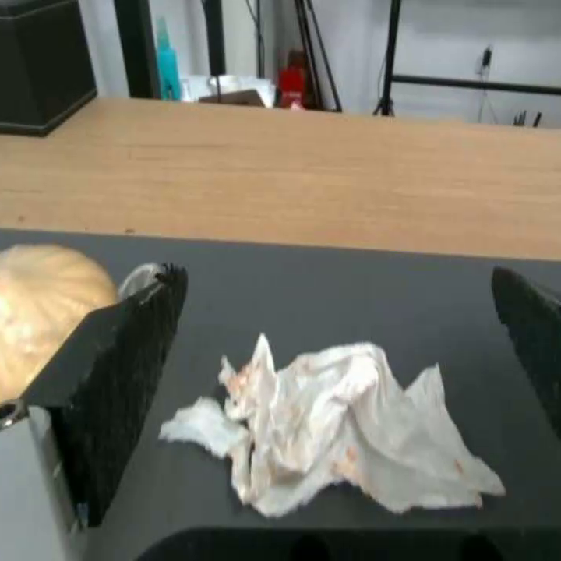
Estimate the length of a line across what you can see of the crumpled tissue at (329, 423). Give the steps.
True size ~ 14.2 cm
Edges: (160, 429), (452, 420)
Size in pixels = sqrt((452 - 160)**2 + (429 - 420)**2) = 292 px
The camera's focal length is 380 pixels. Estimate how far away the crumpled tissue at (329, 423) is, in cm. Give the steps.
Distance from the camera = focal length * true size / size in pixels = 380 * 14.2 / 292 = 18.5 cm
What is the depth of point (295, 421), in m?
0.171
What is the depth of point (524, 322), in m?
0.111
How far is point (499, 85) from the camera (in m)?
2.549
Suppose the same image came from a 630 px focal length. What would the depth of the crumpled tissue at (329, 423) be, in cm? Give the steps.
Distance from the camera = focal length * true size / size in pixels = 630 * 14.2 / 292 = 30.6 cm
